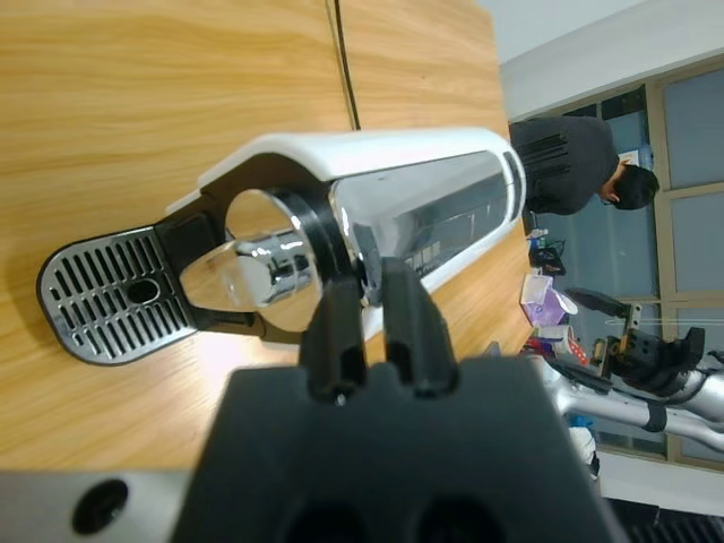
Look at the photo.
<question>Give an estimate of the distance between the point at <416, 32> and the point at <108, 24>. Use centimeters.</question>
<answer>The distance is about 46.8cm.</answer>
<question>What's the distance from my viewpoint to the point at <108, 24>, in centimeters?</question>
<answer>About 23.9cm from the camera.</answer>
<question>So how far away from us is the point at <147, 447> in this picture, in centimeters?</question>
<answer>About 25.7cm.</answer>
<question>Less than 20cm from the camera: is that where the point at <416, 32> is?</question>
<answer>No</answer>
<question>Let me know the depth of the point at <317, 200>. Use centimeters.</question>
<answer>I'd estimate 13.1cm.</answer>
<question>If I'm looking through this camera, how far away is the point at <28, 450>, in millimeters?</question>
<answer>Somewhere near 205mm.</answer>
